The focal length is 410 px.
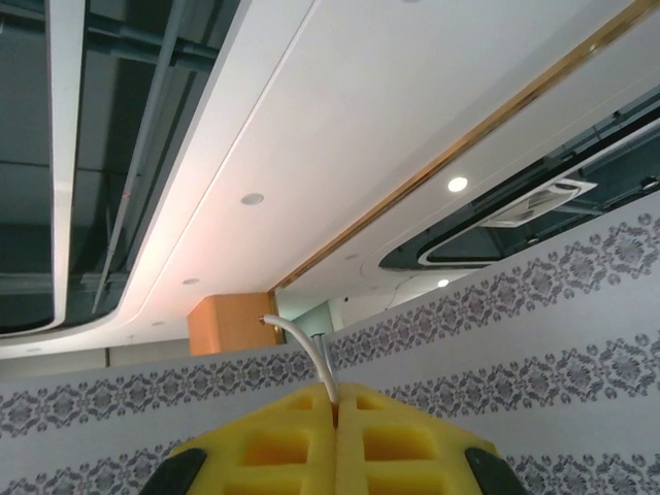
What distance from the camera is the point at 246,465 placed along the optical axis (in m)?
0.06

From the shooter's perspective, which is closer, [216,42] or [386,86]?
[386,86]

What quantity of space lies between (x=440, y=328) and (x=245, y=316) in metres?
3.52

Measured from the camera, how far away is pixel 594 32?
184.5 cm

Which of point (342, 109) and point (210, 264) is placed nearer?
point (342, 109)

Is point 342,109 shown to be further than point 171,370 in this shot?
Yes

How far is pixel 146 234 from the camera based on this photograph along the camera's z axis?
8.399 feet

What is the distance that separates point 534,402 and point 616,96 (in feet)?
8.31

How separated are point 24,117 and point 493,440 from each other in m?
3.18

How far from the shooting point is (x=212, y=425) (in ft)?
2.68

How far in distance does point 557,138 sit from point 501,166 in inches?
15.17

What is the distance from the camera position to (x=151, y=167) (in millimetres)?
2808

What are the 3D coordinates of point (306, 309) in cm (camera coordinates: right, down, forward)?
(-30.7, 76.0, 533.0)

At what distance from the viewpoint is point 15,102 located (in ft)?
8.11

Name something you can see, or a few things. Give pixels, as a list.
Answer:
- white cable [310,352]

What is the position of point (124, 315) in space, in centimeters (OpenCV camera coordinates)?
(-194.5, 59.7, 380.8)

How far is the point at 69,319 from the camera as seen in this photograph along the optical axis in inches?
149.81

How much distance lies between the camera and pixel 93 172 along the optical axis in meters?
3.19
